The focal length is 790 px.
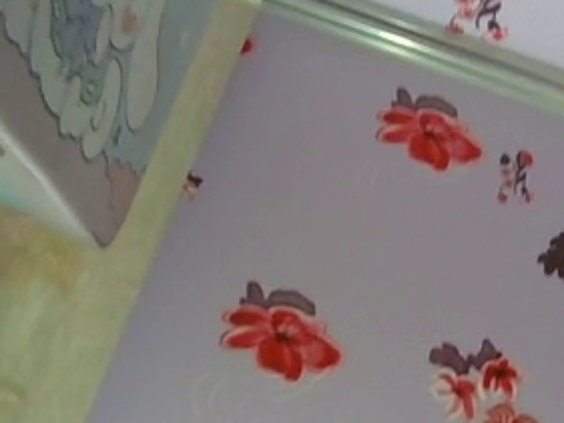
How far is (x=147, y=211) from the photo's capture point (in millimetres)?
612

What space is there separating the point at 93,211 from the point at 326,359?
1.981ft

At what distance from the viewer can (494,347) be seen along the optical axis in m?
0.782

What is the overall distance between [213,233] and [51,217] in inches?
24.32

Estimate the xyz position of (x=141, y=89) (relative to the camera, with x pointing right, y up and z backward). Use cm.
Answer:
(-3.3, 2.9, -19.0)

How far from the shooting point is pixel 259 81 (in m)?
0.862

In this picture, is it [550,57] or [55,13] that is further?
[550,57]

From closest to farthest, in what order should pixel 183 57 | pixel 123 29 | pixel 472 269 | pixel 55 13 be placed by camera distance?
pixel 55 13 → pixel 123 29 → pixel 183 57 → pixel 472 269

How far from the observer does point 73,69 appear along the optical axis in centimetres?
14.0

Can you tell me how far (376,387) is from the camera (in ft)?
2.479

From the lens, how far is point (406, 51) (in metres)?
0.879

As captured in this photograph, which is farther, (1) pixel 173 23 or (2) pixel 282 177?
(2) pixel 282 177

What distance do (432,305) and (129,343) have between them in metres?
0.300

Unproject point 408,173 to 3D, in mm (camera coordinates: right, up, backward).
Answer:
(136, 40, -840)

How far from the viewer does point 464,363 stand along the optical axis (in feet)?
2.536

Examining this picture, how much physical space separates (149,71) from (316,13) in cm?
71.4

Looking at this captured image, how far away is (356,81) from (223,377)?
355 mm

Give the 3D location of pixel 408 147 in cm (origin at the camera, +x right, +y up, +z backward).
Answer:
(13.7, 6.9, -85.1)

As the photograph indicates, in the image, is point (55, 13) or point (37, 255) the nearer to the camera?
point (55, 13)

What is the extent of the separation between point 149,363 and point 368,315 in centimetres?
21.7

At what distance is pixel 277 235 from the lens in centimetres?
80.1

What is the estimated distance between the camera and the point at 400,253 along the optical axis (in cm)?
80.7

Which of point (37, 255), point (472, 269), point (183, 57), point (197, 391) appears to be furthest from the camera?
point (472, 269)
